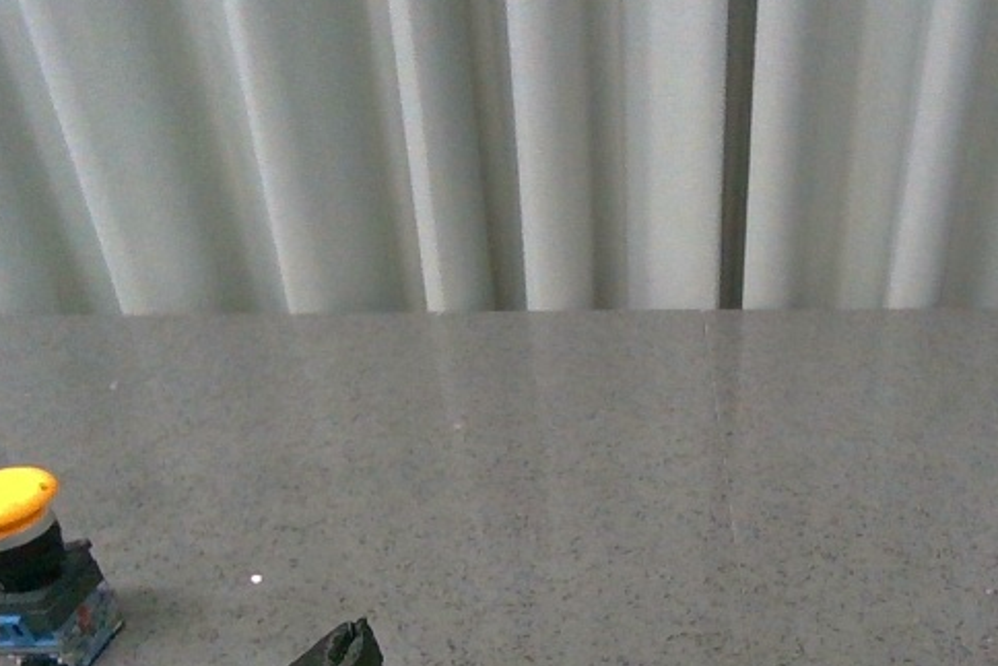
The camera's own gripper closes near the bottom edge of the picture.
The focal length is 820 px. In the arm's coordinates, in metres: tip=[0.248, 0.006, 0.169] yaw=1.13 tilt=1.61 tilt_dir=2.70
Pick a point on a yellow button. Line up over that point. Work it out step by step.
Yellow button: pixel (3, 500)
Spot straight below the gripper: below the image
Offset right in the image ~ -0.228 m
Offset up in the image ~ 0.170 m
Image right, in the arm's axes = (cos(yaw), sin(yaw)) = (cos(1.13), sin(1.13)) = (0.427, 0.904)
Image up, in the arm's axes = (-sin(yaw), cos(yaw)) = (-0.904, 0.427)
Move = offset right * image right + offset up * image up = -0.228 * (0.427, 0.904) + 0.170 * (-0.904, 0.427) = (-0.251, -0.134) m
New position = tip + move = (0.248, 0.006) + (-0.251, -0.134) = (-0.003, -0.128) m
Length of the move = sqrt((-0.251)**2 + (-0.134)**2) = 0.285 m
Lined up before the move (within 0.02 m)? 0.285 >= 0.02, so no
